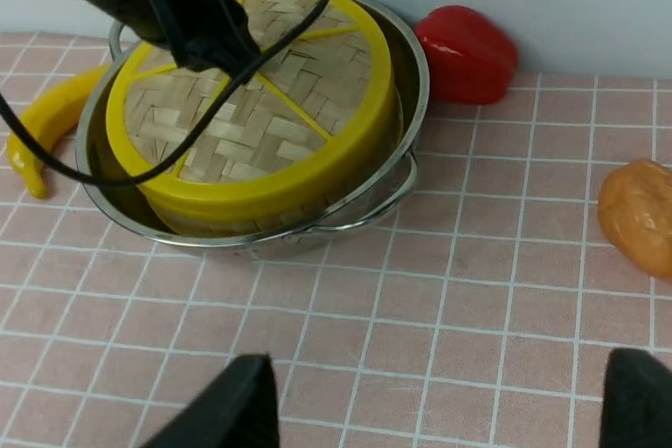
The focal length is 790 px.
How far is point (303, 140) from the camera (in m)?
0.565
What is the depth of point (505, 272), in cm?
58.1
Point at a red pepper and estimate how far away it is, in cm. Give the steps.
Position in the image: (467, 46)
Edges: (457, 6), (481, 104)
Apparent size = sqrt((481 - 457)**2 + (104 - 6)**2) = 101 px
Real size ~ 8.4 cm
Distance = focal length * real size / apparent size = 790 * 8.4 / 101 = 65.7 cm
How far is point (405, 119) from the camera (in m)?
0.611
